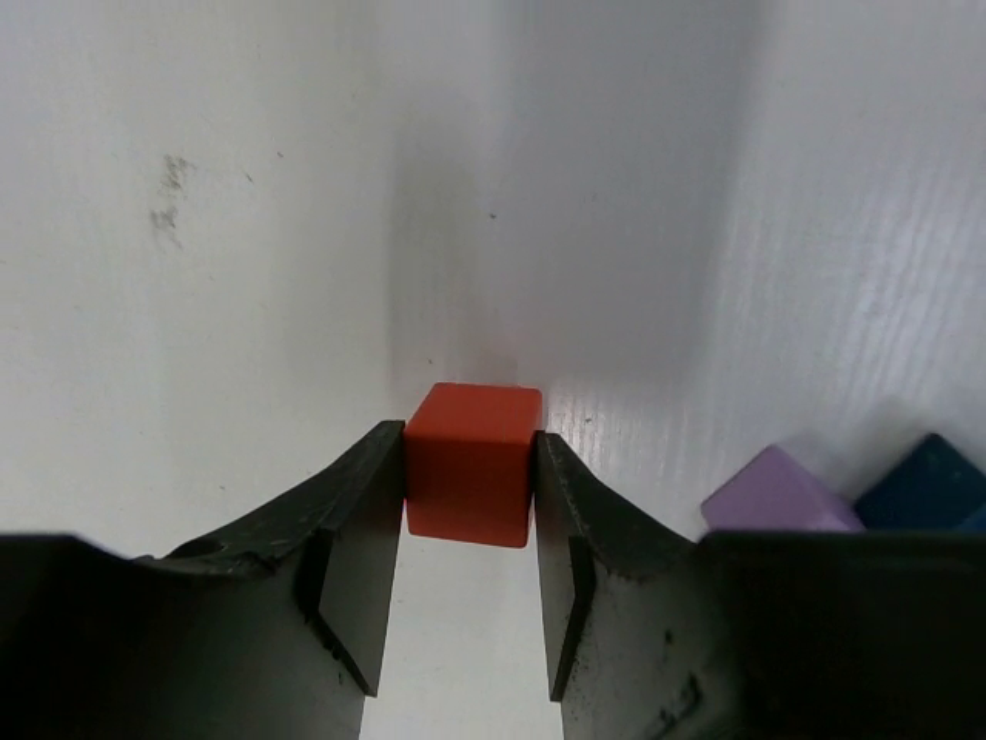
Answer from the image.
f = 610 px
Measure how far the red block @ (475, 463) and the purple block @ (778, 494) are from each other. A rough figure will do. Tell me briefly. ~9 cm
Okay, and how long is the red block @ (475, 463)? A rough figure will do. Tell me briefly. Roughly 4 cm.
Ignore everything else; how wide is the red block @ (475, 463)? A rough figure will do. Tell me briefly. 3 cm
